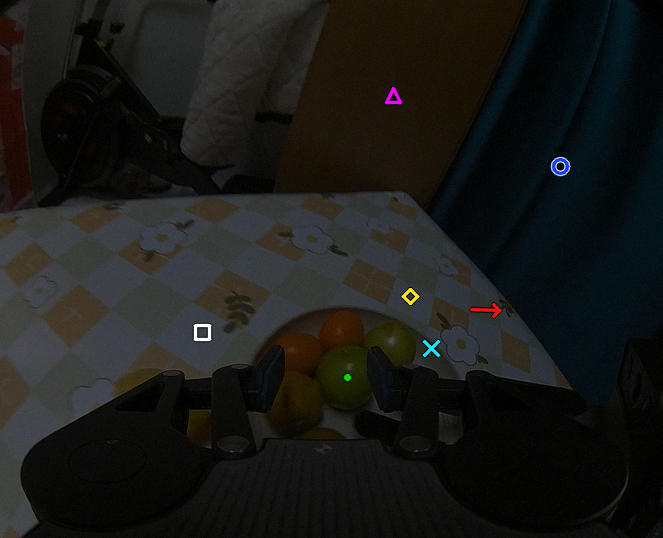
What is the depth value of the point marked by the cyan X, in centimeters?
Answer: 27.7 cm
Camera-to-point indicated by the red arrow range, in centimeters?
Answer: 39.6 cm
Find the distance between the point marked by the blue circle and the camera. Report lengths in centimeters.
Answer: 38.2 cm
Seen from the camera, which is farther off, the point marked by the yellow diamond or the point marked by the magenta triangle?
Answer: The point marked by the magenta triangle
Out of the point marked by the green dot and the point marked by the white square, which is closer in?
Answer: The point marked by the green dot
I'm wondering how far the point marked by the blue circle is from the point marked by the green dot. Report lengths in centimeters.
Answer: 49.0 cm
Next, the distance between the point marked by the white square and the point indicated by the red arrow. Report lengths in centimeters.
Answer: 38.5 cm
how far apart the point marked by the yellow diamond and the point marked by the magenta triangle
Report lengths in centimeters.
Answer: 35.5 cm
